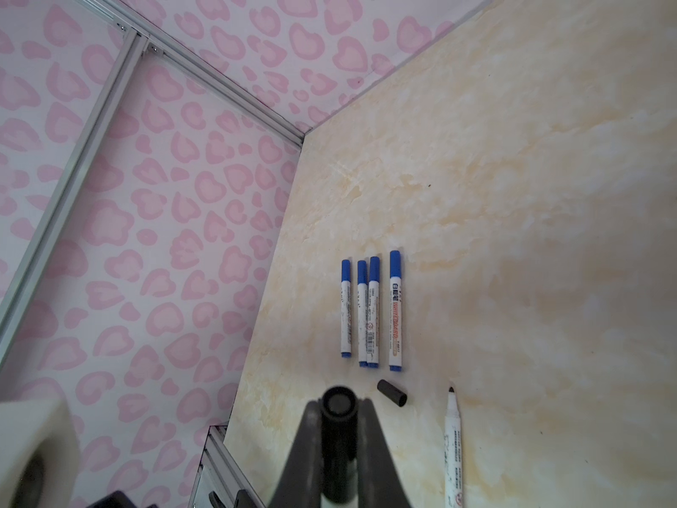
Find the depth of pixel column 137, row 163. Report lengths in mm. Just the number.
598

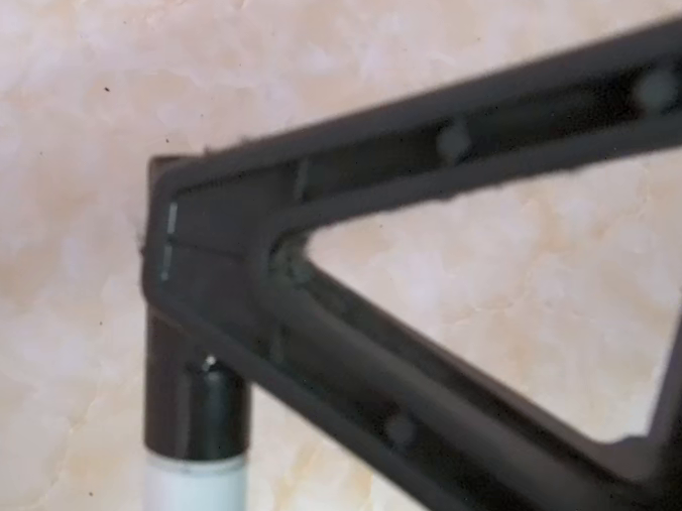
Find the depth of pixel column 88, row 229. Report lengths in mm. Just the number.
293

